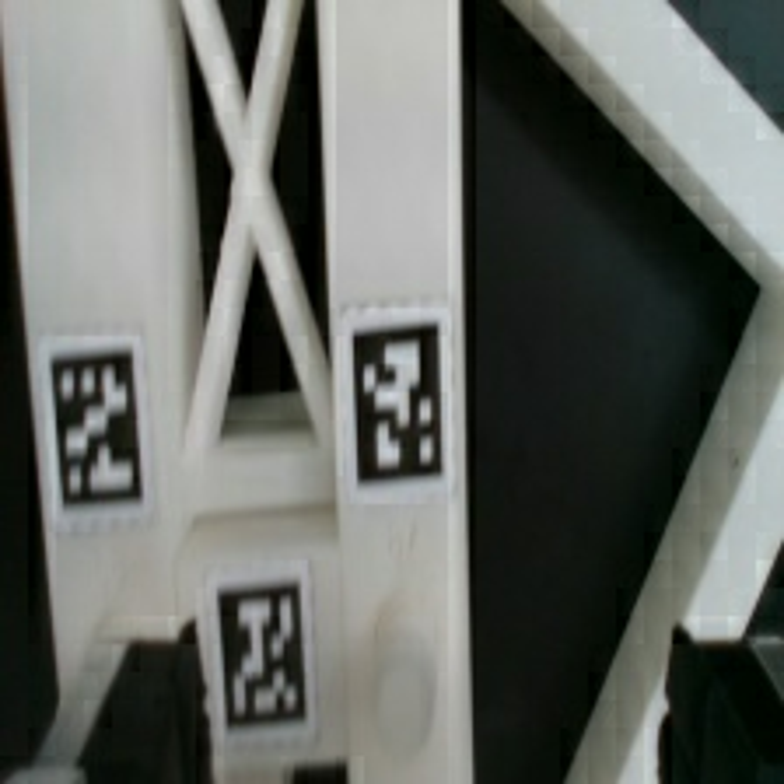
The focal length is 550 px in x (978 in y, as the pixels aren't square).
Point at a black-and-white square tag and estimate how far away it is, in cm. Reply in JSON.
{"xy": [92, 393], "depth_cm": 13.1}
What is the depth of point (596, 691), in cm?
23.7
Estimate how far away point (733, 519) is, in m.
0.201
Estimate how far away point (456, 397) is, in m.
0.129
